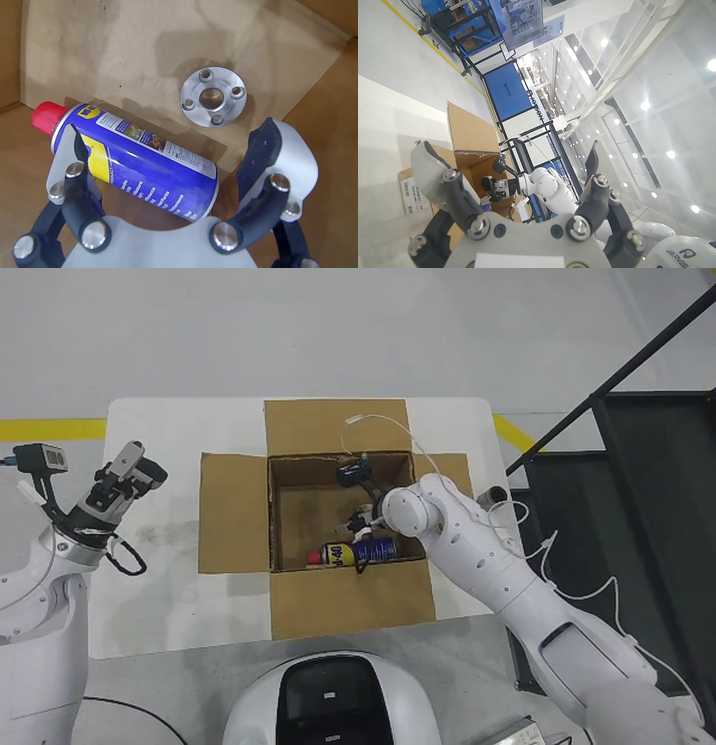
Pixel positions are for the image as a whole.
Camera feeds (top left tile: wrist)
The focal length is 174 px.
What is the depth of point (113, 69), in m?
0.178
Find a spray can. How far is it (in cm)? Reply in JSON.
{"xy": [136, 160], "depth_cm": 15.3}
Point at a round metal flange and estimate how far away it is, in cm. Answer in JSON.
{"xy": [214, 96], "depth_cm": 15.1}
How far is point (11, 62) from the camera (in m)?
0.185
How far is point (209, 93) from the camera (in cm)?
15.2
